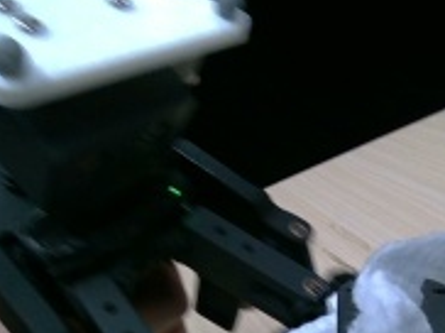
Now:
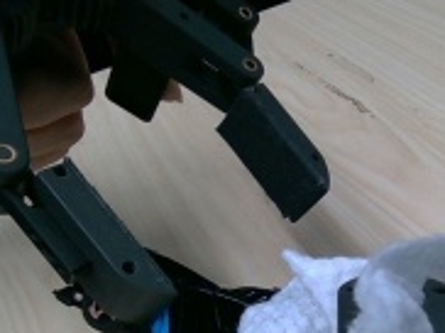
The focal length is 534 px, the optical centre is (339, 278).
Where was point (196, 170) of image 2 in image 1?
out of view
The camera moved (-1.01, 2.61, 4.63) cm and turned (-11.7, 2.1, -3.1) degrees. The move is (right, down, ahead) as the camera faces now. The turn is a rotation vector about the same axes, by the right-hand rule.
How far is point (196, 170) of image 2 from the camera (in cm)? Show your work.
Match in image 1: out of view, so can't triangulate
Depth ≈ 30.0 cm
